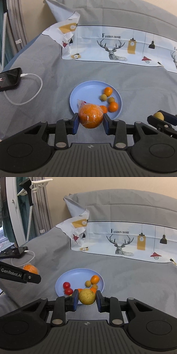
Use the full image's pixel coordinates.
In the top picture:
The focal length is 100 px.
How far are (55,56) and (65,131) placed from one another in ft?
1.339

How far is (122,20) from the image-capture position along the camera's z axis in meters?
0.523

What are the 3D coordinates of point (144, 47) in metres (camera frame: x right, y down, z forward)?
(0.410, -0.307, 0.613)

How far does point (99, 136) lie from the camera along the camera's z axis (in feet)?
0.991

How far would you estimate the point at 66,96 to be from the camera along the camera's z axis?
1.326 feet

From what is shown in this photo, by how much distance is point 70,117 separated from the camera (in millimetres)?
339

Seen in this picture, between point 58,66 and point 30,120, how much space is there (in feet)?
1.008

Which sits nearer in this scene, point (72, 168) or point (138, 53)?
point (72, 168)

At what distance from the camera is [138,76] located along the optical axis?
1.668ft

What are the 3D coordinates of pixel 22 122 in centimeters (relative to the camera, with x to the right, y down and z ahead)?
(-16.7, 8.5, 20.8)

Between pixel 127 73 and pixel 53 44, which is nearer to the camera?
pixel 53 44

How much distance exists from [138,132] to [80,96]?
13.22 inches

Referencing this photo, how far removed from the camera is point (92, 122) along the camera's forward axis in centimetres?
12.2

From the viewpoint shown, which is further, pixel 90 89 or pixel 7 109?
pixel 90 89

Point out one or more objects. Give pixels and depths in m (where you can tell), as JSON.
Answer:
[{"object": "black phone", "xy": [2, 80]}, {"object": "round blue plate", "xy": [86, 90], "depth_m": 0.420}, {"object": "grey sheet", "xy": [142, 87], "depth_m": 0.456}]

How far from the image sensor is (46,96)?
0.340 meters

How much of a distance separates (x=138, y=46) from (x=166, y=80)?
1.027 ft

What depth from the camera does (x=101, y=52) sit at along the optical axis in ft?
2.089
